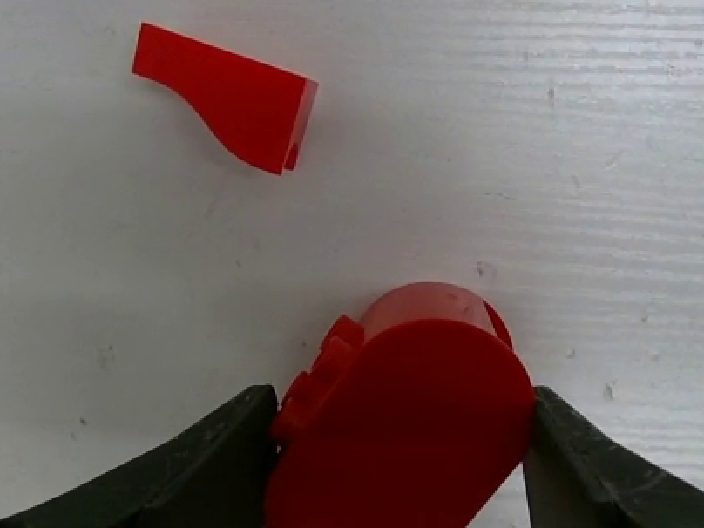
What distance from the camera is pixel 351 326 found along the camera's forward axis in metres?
0.14

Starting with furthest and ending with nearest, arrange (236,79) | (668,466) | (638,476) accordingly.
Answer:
(668,466) > (236,79) > (638,476)

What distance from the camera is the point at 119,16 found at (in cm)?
15.0

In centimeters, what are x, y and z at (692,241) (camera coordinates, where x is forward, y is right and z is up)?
(14.6, 7.6, 0.5)

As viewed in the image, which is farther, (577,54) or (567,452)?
(577,54)

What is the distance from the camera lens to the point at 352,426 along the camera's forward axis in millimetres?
126

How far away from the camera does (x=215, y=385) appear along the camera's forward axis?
0.536 feet

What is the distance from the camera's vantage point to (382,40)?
145 mm

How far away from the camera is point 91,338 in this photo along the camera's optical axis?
164 mm

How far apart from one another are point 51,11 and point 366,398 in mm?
103

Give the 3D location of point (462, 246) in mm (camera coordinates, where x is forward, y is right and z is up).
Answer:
(151, 25, 4)

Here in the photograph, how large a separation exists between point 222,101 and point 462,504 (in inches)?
3.57

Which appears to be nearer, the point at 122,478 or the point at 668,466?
the point at 122,478

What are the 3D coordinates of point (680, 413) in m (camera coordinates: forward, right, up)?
(0.153, 0.078, -0.036)

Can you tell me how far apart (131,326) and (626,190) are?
116mm

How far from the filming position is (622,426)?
0.15 m

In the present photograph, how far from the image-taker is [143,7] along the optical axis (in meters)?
0.15

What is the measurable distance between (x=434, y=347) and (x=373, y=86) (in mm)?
59

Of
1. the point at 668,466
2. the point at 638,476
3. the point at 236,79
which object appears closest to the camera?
the point at 638,476

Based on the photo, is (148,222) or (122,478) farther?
(148,222)

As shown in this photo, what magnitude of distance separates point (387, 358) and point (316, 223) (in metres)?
0.04

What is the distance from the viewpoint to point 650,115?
14.2cm
